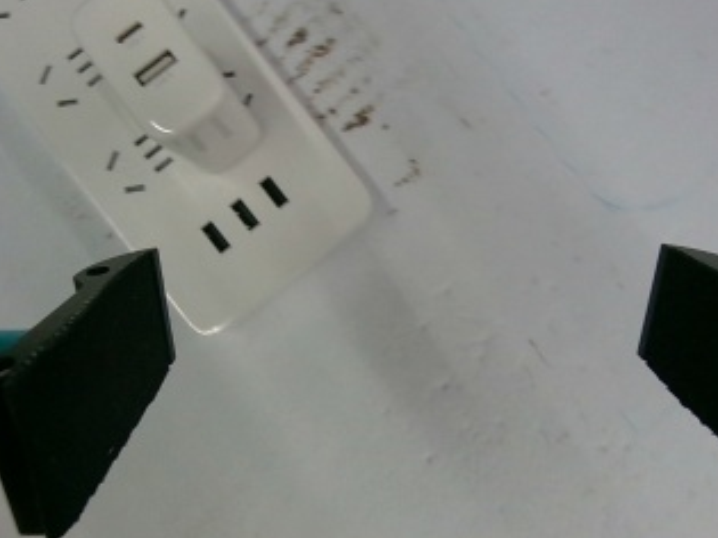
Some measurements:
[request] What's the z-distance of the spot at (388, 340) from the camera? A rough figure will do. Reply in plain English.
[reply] The distance between the lens and the spot at (388, 340) is 9 inches.
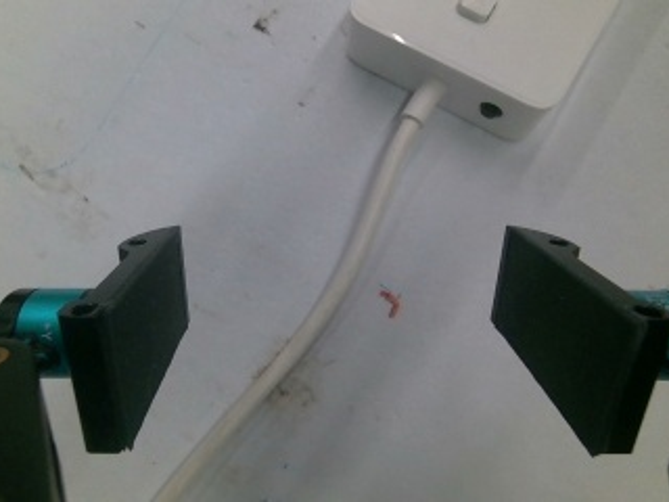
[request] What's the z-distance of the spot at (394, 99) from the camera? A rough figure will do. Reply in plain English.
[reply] The distance between the lens and the spot at (394, 99) is 8 inches.
